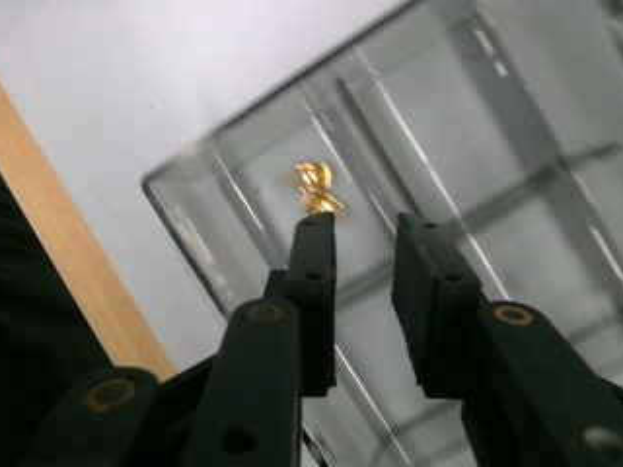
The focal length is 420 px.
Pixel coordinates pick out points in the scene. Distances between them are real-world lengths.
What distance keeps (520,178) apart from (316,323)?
4.06 inches

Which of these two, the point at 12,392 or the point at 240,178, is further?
the point at 12,392

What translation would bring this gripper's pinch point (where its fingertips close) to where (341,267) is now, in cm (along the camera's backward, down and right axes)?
(-4.2, 0.6, -0.2)

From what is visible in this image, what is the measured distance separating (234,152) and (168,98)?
0.031 m

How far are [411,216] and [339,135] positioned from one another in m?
0.059

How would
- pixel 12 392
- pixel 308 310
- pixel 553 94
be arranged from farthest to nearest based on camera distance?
pixel 12 392 → pixel 553 94 → pixel 308 310

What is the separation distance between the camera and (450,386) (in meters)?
0.077

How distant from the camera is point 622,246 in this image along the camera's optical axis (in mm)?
141

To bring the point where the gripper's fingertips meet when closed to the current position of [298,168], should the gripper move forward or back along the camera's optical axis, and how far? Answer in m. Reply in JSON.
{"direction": "forward", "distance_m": 0.038}

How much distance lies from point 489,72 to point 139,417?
5.57 inches

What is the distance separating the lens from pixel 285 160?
0.152 m

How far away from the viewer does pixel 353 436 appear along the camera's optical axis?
6.35 inches

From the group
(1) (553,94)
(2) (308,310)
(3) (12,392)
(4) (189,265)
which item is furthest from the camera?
(3) (12,392)

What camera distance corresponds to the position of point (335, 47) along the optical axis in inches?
5.71

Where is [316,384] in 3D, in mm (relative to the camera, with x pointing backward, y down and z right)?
(-80, 28, 1)

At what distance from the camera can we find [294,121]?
0.491 ft

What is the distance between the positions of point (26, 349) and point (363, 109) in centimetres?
20.9

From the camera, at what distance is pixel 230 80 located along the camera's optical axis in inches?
5.94

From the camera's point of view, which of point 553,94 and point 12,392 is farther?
point 12,392

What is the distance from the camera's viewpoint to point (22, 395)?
22.2 centimetres

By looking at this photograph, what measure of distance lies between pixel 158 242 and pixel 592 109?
0.524ft

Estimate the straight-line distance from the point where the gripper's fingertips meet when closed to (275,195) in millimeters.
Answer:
53

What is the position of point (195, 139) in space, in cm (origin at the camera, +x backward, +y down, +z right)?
(-15.5, -3.4, -4.2)

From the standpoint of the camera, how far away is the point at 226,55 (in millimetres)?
150

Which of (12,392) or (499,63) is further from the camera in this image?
(12,392)

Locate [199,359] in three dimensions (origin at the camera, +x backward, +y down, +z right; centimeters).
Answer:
(-16.5, 4.9, -4.3)

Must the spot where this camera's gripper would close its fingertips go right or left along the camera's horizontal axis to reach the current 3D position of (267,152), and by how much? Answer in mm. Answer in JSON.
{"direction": "left", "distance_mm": 29}
